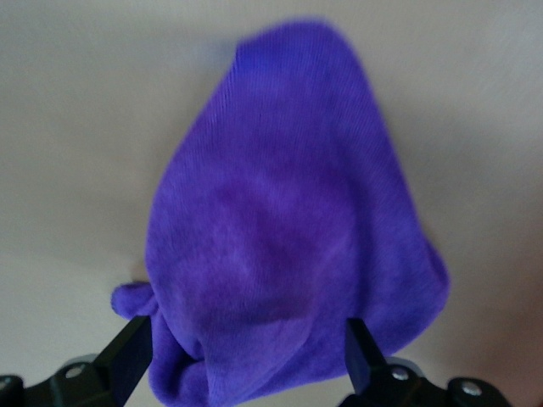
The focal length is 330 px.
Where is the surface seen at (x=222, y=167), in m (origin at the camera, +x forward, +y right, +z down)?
(0.150, -0.023, -0.017)

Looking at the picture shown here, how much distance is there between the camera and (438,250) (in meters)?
0.18

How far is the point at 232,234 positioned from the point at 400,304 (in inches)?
4.03

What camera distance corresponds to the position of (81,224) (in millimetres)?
186

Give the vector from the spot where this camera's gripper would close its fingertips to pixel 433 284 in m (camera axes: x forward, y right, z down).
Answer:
(0.011, 0.097, -0.017)

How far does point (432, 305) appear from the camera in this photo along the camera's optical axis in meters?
0.18

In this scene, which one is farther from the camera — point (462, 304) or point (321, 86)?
point (462, 304)

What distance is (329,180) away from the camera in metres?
0.15

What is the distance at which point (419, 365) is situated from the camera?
21.5 centimetres

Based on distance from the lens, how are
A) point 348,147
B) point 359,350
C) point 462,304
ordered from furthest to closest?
point 462,304 > point 348,147 > point 359,350

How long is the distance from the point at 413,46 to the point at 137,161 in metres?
0.14

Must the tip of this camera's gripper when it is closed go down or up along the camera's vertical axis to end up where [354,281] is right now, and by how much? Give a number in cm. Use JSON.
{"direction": "up", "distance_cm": 1.9}

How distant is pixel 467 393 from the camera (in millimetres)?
93

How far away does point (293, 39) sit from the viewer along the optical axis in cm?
13.1

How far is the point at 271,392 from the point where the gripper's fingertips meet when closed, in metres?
0.07

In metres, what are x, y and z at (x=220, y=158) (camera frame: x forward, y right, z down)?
(0.149, -0.024, -0.021)

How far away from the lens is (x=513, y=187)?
15.8cm

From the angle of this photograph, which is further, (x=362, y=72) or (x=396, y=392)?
(x=362, y=72)

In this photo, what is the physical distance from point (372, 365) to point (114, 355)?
9.1 centimetres

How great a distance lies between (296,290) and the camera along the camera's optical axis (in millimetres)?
162

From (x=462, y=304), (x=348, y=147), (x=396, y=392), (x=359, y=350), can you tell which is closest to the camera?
(x=396, y=392)

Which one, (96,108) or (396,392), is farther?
(96,108)

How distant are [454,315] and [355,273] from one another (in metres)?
0.07

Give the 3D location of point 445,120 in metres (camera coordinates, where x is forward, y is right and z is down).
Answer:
(0.147, 0.078, -0.038)

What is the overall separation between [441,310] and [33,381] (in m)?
0.30

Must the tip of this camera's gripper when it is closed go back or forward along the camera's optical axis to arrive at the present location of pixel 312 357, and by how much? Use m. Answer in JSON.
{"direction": "forward", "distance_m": 0.035}

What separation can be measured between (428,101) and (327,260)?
3.45 inches
